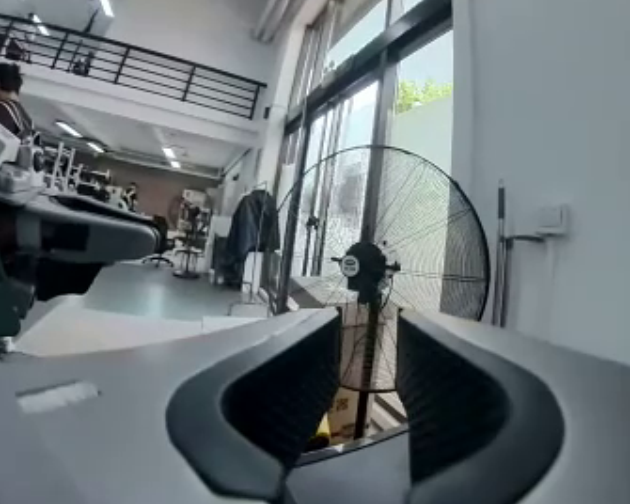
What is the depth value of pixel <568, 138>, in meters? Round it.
Somewhere near 0.52 meters.

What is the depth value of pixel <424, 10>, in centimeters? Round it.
It's roughly 129 centimeters from the lens.

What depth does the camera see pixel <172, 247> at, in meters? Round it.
Estimated at 5.79 meters.

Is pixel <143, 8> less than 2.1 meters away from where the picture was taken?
no

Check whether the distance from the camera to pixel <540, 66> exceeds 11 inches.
yes

